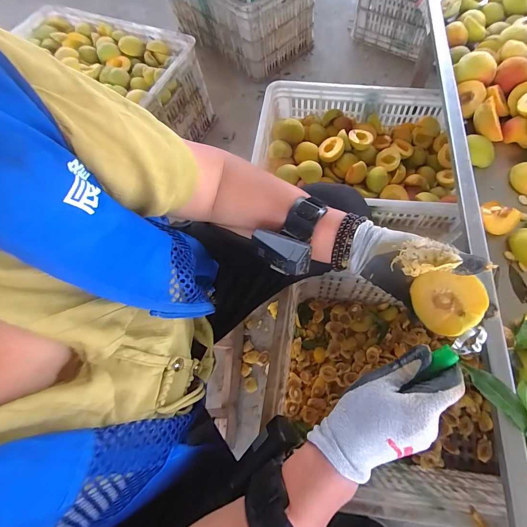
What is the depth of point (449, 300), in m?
0.302
